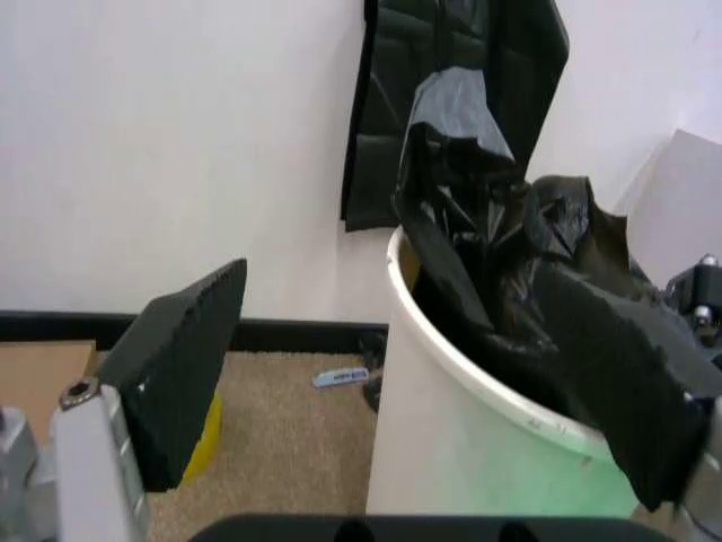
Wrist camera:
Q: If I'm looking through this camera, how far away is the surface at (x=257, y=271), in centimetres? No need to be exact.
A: 60 cm
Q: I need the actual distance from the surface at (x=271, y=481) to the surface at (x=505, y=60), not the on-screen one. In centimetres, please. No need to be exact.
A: 55 cm
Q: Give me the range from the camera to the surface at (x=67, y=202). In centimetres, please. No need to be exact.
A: 45 cm
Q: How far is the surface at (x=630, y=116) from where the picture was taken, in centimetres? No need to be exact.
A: 63 cm
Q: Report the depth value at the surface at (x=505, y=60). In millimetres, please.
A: 526 mm
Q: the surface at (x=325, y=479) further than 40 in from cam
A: no
